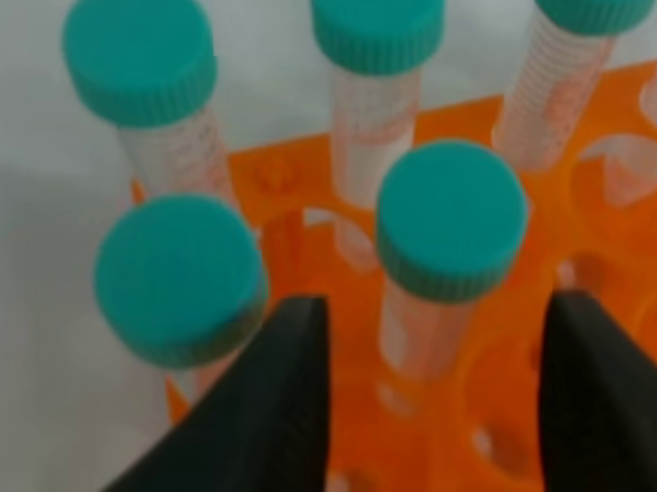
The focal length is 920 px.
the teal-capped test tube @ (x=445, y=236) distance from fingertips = 0.019 metres
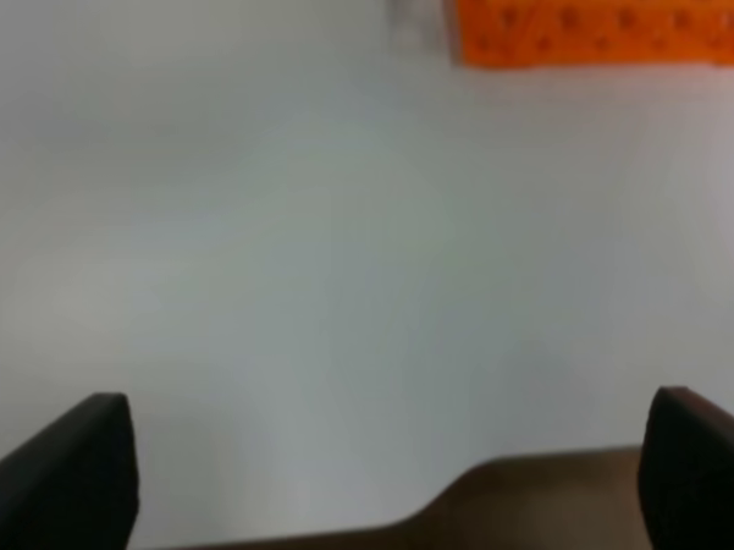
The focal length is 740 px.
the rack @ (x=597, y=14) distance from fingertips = 0.352 metres
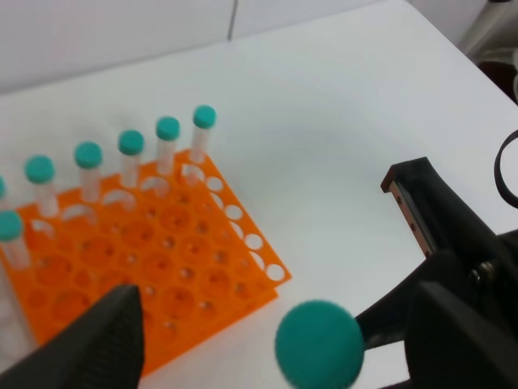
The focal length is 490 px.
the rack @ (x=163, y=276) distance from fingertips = 0.308 metres
